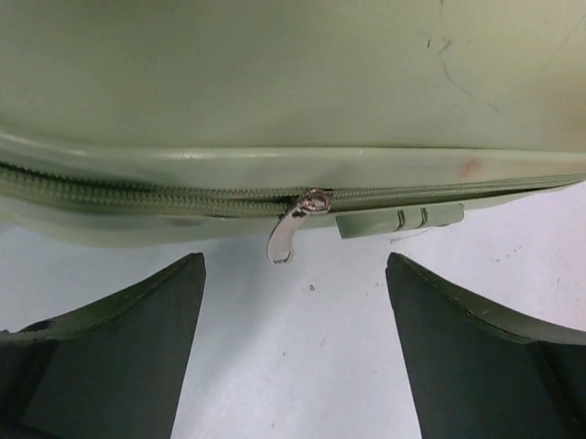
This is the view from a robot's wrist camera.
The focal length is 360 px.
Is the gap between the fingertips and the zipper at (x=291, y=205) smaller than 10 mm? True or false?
false
